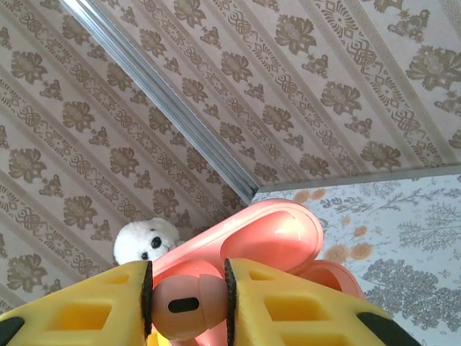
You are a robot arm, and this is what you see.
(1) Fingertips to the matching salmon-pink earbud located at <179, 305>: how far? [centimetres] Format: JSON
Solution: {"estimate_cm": 1.1}
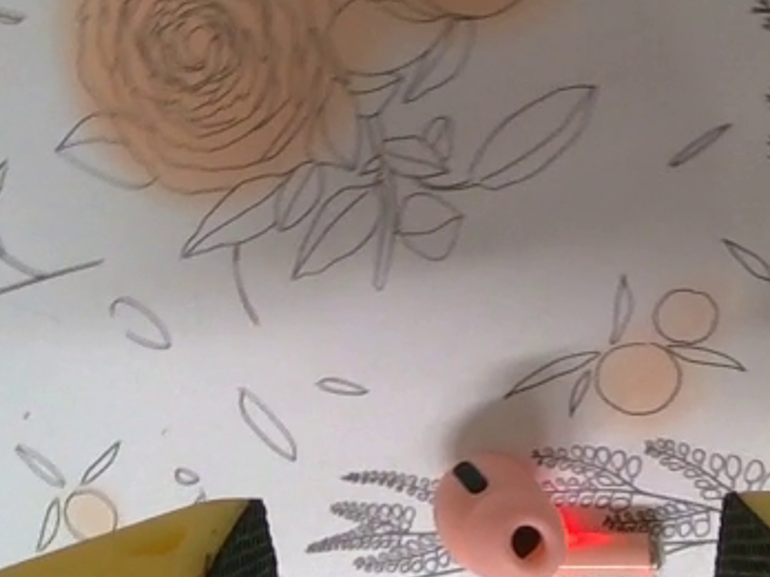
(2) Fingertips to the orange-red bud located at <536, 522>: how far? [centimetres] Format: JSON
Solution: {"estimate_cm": 1.5}
